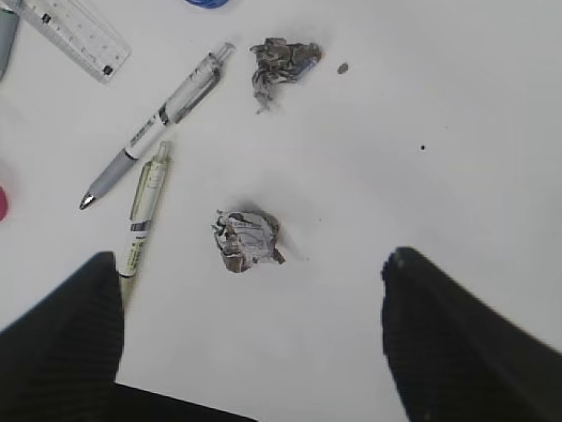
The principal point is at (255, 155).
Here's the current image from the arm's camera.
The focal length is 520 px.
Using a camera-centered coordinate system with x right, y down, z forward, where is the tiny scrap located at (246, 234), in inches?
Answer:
[-0.2, 1.8, 12.1]
